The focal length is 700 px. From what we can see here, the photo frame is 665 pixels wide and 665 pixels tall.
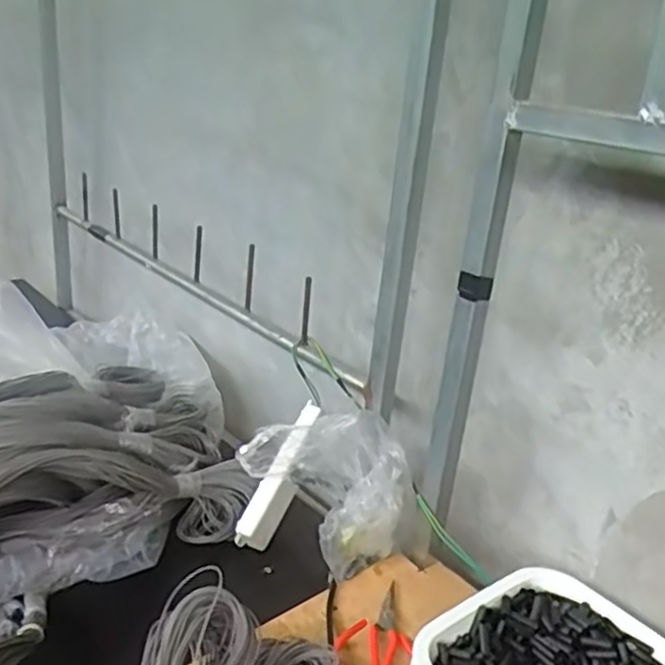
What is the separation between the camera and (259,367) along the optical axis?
1.23 metres

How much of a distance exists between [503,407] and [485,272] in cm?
19.0

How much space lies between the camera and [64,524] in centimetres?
82.6

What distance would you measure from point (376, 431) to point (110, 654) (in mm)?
419

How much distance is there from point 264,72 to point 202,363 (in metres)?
0.47

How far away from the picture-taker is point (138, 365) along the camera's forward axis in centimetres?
110.1

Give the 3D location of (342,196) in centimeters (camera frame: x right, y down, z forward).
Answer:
(1.3, -18.2, 93.0)

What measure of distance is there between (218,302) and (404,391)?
343 mm

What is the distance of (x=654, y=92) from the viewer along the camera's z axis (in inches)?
20.22

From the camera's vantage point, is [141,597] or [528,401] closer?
[528,401]

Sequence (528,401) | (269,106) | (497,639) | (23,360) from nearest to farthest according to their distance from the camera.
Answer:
(497,639) → (528,401) → (23,360) → (269,106)

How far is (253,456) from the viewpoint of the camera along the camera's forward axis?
0.89 meters

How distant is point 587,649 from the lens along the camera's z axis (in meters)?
0.61

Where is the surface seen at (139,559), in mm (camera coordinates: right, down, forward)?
(-235, 277, 850)

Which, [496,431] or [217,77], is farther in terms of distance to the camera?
[217,77]

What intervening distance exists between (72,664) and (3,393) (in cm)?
33.3

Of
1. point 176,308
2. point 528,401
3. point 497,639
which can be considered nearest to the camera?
point 497,639

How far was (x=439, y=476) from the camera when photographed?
789 millimetres

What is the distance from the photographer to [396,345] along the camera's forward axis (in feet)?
2.77

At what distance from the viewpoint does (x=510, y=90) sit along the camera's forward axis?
60.6 centimetres

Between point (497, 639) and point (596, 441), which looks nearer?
point (497, 639)

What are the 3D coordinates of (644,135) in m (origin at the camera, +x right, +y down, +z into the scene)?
(0.239, -0.151, 0.533)

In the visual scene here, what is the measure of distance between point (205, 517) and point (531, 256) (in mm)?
532
